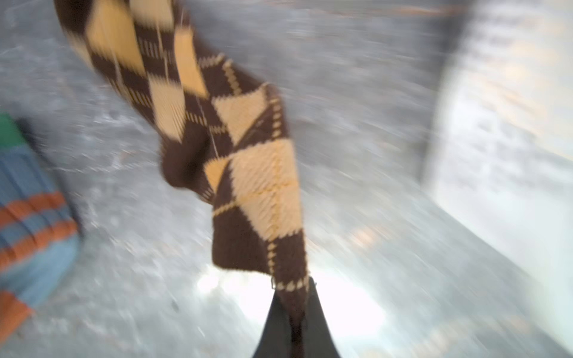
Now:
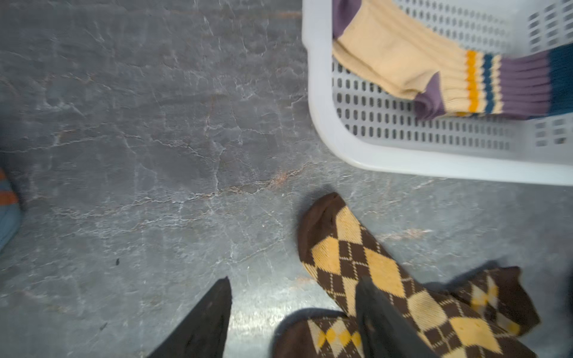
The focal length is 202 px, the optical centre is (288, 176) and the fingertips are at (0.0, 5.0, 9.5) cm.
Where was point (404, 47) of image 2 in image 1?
out of view
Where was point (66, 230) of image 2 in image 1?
[124, 264]
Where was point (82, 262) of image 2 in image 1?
[140, 300]
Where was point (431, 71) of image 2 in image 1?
out of view
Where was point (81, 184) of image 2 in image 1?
[141, 216]
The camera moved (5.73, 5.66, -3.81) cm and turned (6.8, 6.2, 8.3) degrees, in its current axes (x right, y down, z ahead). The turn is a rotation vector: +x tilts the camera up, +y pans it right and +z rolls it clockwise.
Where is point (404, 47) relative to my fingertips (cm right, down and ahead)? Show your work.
Match in image 1: out of view, so can't triangulate
Depth ≈ 21.9 cm
Right of the camera ≈ 12.6 cm
Down from the camera ≈ -13.1 cm
Offset = (right, down, depth) - fingertips = (12.6, -13.1, 21.9) - (0.0, 5.0, 9.5) = (12.6, -18.1, 12.4) cm
Between the fingers? no
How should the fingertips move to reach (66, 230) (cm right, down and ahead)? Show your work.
Match in image 1: (124, 264)
Lens distortion: small
With the camera's turn undone = (124, 264) rotated by (-6.8, -6.2, -8.3) degrees = (89, 335)
Disparity in y = 335 - 230 = 105 px
Pixels from centre = 335 - 176 = 159 px
Depth = (focal length × move down - pixels from centre × move ahead) / disparity = (202 × 5.66 - 159 × (-3.81)) / 105 = (1143.32 - (-605.79)) / 105 = 1749.11 / 105 = 16.7 cm
Right of the camera ≈ -18.5 cm
Down from the camera ≈ 4.2 cm
Offset = (right, down, depth) - fingertips = (-18.5, 4.2, 16.7) - (0.0, 5.0, 9.5) = (-18.5, -0.8, 7.2) cm
Between the fingers? no
